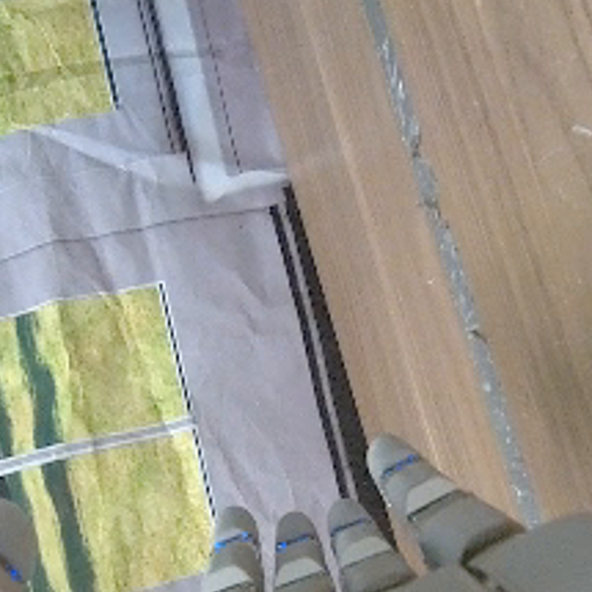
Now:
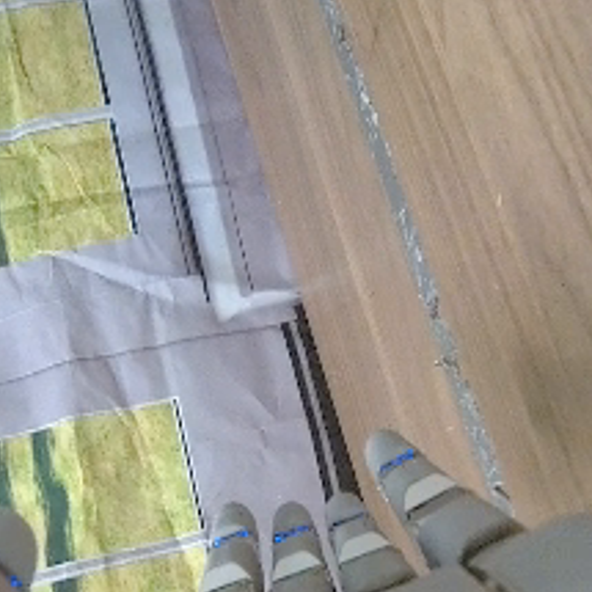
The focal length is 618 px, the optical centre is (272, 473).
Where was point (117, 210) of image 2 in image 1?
[96, 82]
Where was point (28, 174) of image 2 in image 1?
[2, 42]
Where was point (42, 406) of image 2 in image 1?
[26, 288]
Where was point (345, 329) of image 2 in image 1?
[332, 200]
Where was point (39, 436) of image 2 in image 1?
[23, 320]
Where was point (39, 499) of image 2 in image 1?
[26, 384]
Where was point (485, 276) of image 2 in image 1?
[465, 96]
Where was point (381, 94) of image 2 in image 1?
out of view
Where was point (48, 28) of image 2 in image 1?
out of view
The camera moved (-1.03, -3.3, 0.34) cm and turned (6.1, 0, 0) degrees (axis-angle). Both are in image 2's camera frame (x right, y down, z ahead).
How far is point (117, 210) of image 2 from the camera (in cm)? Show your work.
Same point in image 1: (96, 82)
Lens distortion: small, but non-square pixels can throw off triangulation
Depth by eye ~ 56.7 cm
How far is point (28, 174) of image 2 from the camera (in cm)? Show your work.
Same point in image 1: (2, 42)
Lens distortion: small, but non-square pixels can throw off triangulation
Depth by eye ~ 57.1 cm
